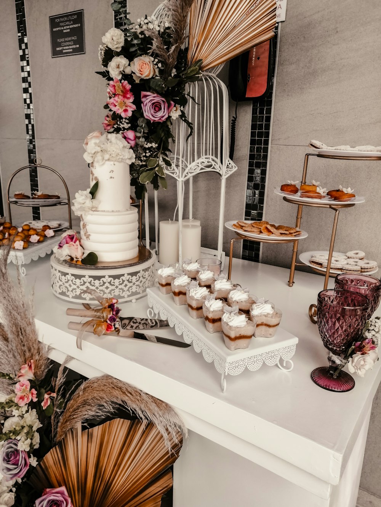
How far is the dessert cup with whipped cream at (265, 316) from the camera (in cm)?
77.3
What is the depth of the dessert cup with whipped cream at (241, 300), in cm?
83.2
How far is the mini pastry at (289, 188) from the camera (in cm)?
115.6
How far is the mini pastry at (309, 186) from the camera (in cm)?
113.2
